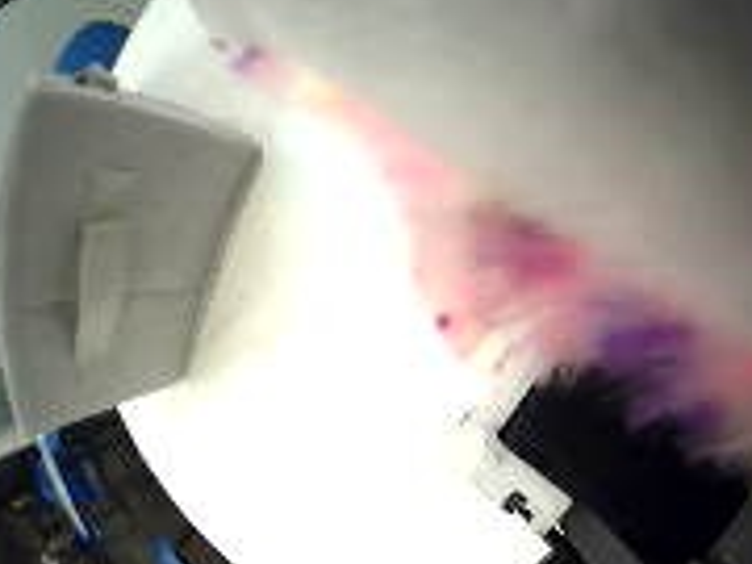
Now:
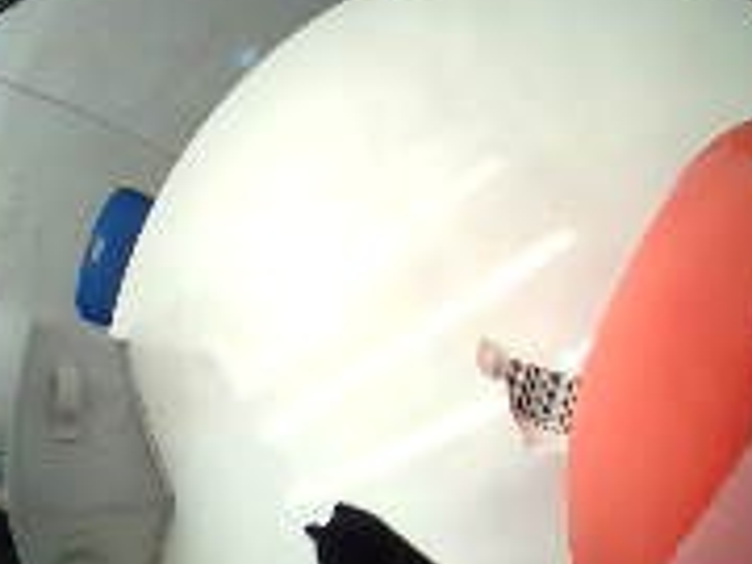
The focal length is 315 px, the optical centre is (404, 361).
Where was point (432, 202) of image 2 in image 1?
out of view
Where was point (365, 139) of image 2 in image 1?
out of view
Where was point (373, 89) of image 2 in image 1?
out of view
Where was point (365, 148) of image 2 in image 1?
out of view
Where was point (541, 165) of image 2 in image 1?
out of view
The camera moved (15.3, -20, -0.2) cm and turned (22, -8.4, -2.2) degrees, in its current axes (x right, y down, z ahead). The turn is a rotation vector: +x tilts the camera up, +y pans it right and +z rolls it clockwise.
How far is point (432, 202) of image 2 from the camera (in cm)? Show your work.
In image 1: out of view, so can't triangulate
Depth ≈ 13.9 cm
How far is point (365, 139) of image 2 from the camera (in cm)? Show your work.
In image 1: out of view, so can't triangulate
Depth ≈ 17.0 cm
